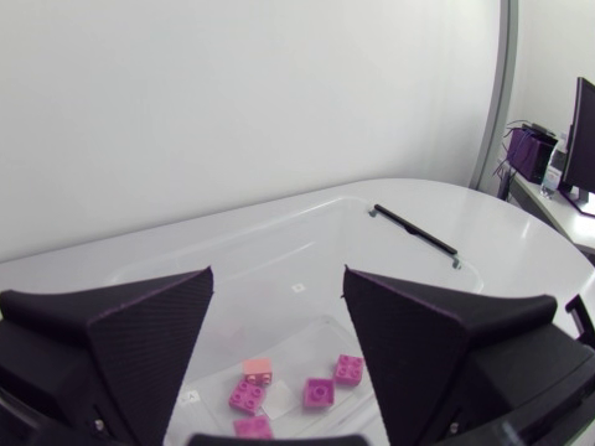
How far is the spot at x=497, y=102 from where the picture was taken? Use a full sentence. The camera is separated from the spot at x=497, y=102 by 668 millimeters.
camera to the spot at x=366, y=393 distance pls
Use a full sentence. The spot at x=366, y=393 is at a depth of 290 millimeters.
The spot at x=251, y=270 — depth? Use a full sentence. Looking through the camera, the spot at x=251, y=270 is about 269 millimeters away.
Is the spot at x=424, y=69 less than 1000 millimeters away from where the picture was taken? Reply YES or NO. YES.
Calculate the distance from the spot at x=424, y=69 to the spot at x=366, y=393. Use a full sentence. The straight-line distance between the spot at x=424, y=69 and the spot at x=366, y=393 is 879 millimeters.
